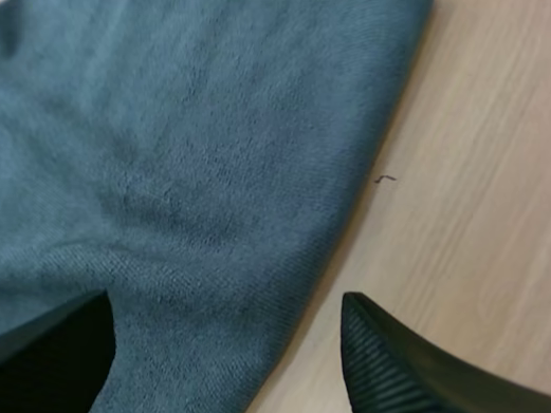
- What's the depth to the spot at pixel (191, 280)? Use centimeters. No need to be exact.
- 22 centimeters
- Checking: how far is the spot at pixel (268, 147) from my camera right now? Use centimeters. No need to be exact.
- 22 centimeters
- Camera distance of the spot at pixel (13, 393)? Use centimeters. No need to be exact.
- 7 centimeters
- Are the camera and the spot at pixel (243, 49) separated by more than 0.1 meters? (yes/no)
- Yes
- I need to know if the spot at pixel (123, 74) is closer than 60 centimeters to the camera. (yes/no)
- Yes
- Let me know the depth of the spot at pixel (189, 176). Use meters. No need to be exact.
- 0.23 meters
